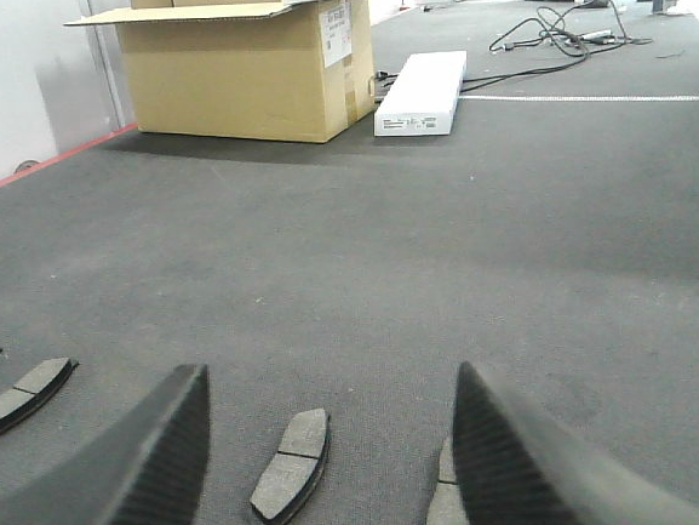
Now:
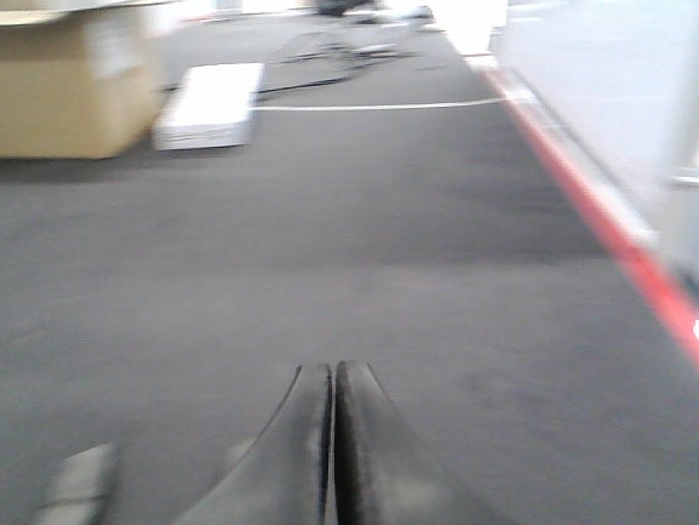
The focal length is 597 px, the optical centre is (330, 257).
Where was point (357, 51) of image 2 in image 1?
[583, 37]
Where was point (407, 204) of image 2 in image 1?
[638, 207]
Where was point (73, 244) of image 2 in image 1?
[295, 220]
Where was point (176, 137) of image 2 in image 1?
[388, 124]
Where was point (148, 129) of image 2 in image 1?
[363, 115]
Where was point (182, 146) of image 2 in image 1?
[393, 133]
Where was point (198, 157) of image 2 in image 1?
[409, 144]
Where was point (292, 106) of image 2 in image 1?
[507, 95]
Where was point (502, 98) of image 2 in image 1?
out of view
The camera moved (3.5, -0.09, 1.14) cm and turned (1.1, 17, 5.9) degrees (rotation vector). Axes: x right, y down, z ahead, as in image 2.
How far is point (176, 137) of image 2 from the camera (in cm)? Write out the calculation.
In image 1: (388, 124)
Lens distortion: small
Corrected for the turn = (388, 124) rotated by (-1.1, -17, -5.9) degrees = (196, 138)
Parallax in x = 196 − 176 = 20 px
Pixels from centre = 196 − 330 = -134 px
Depth = (focal length × move right − pixels from centre × move ahead) / parallax = (597 × 3.5 − (-134) × 1.14) / 20 = (2089.5 − (-152.76)) / 20 = 2242.26 / 20 = 112.1 cm
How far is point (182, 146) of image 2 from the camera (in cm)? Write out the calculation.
In image 1: (393, 133)
Lens distortion: small
Corrected for the turn = (393, 133) rotated by (-1.1, -17, -5.9) degrees = (202, 146)
Parallax in x = 202 − 182 = 20 px
Pixels from centre = 202 − 330 = -128 px
Depth = (focal length × move right − pixels from centre × move ahead) / parallax = (597 × 3.5 − (-128) × 1.14) / 20 = (2089.5 − (-145.92)) / 20 = 2235.42 / 20 = 111.8 cm
